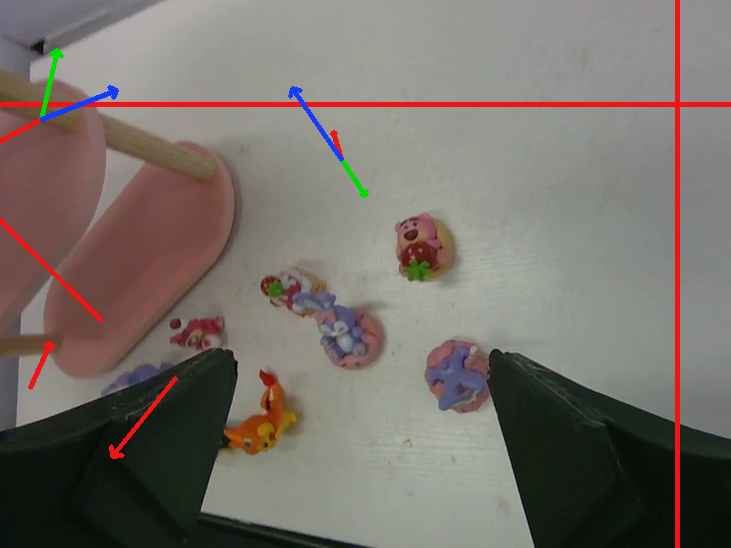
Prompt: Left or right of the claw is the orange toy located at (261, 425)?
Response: left

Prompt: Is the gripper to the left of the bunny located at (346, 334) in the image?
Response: no

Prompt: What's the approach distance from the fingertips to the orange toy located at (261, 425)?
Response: 0.092 m

